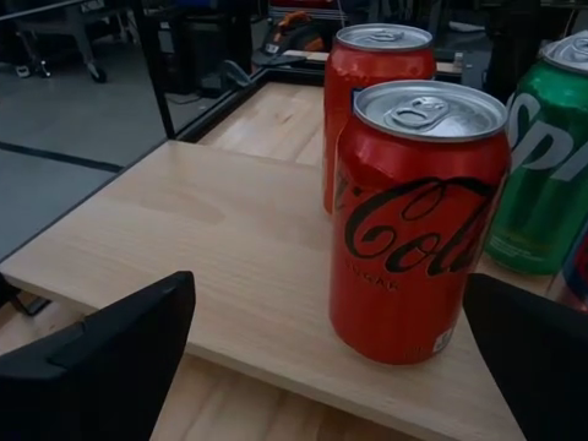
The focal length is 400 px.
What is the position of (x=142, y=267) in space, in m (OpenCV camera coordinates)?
(-0.099, 0.031, 0.261)

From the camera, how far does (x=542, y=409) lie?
0.256 ft

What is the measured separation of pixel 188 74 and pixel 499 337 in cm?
304.2

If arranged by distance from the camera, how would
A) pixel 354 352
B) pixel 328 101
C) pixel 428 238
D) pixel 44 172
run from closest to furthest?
pixel 428 238 < pixel 354 352 < pixel 328 101 < pixel 44 172

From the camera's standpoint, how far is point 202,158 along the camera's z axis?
374 mm

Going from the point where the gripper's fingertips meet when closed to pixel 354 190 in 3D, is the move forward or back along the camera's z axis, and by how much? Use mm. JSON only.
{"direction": "forward", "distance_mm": 38}

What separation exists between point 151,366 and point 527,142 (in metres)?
0.203

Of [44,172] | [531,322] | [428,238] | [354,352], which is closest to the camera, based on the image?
[531,322]

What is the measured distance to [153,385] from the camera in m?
0.084

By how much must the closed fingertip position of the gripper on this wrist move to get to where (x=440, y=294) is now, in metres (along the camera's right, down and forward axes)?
(0.048, 0.010, 0.050)

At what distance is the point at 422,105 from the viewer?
0.480 feet

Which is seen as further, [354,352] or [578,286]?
[354,352]

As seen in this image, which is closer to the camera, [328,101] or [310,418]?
[310,418]

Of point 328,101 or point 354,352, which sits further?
point 328,101

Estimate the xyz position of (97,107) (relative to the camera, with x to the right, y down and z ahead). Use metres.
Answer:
(-1.351, -0.779, 2.730)

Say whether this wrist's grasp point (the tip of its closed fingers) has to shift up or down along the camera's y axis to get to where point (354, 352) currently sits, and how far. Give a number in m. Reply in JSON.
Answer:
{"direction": "down", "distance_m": 0.049}

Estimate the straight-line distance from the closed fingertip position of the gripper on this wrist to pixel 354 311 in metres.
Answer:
0.078

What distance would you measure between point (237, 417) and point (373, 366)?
86 mm

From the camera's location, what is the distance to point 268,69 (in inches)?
26.08

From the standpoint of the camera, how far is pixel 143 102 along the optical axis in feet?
9.176

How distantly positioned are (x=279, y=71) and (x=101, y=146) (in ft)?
6.416

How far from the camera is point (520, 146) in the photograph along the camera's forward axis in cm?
20.5

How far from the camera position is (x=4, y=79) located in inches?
127.70

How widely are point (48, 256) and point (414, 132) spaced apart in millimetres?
257

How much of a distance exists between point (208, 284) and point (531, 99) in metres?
0.205

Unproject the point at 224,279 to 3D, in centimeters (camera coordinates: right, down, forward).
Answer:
(-4.4, 3.7, 25.1)

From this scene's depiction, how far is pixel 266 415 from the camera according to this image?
0.737 feet
